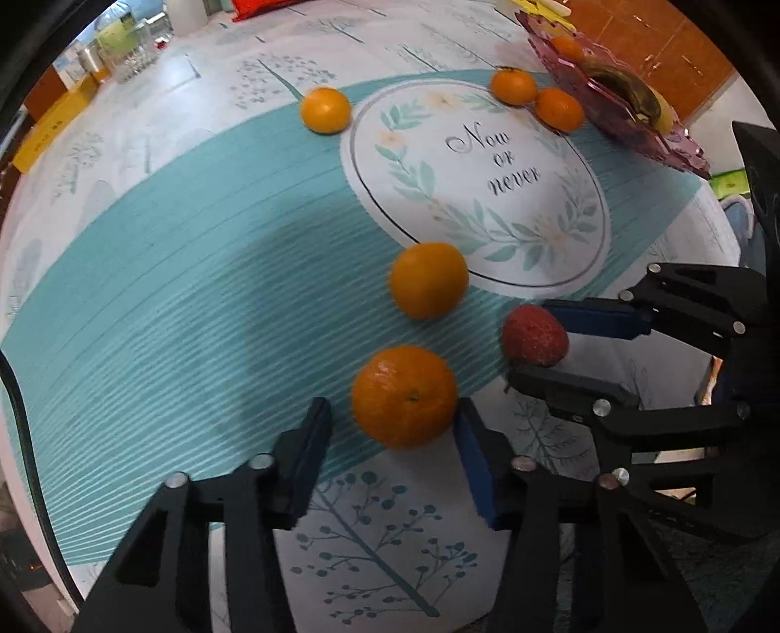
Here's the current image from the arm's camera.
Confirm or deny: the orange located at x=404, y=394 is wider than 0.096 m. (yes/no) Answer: no
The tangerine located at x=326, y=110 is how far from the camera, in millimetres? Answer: 140 mm
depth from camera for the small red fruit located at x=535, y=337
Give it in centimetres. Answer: 11.8 cm
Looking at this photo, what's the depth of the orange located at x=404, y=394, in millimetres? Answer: 99 mm
